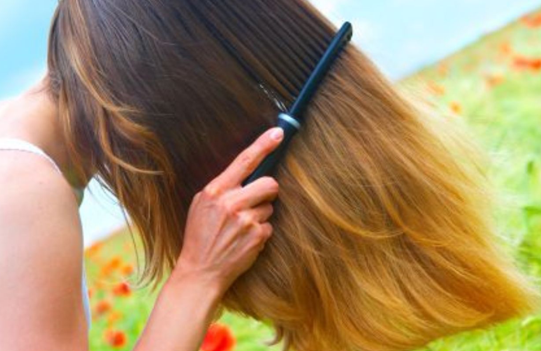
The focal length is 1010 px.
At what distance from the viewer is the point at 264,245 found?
1.51 m

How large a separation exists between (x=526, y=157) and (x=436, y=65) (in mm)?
2309

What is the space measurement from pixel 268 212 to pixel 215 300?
148mm

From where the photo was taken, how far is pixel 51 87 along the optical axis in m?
1.52

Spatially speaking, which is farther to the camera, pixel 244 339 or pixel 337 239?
pixel 244 339

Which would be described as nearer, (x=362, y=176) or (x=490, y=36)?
(x=362, y=176)

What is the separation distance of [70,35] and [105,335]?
1.34 metres

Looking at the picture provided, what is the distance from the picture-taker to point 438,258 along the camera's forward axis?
157 cm

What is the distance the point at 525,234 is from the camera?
82.3 inches

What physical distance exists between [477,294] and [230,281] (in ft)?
1.36

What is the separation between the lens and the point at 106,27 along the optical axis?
4.62 feet

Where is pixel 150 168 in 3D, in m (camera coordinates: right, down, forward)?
(-0.17, -0.01, 1.45)

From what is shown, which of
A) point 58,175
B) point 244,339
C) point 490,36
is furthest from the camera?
point 490,36

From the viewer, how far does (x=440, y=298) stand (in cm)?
158

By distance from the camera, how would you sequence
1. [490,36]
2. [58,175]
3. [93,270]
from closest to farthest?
[58,175] < [93,270] < [490,36]

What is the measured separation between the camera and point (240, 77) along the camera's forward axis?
143 centimetres

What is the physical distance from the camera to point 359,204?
151cm

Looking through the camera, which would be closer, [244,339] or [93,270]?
[244,339]

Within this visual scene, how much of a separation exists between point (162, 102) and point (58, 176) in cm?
18

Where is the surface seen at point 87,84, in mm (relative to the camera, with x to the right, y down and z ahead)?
(-253, -126, 1400)

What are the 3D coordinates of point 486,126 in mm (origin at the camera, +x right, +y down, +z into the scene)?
(630, -143, 2929)

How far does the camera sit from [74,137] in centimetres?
148

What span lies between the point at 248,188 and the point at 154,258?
0.72 ft
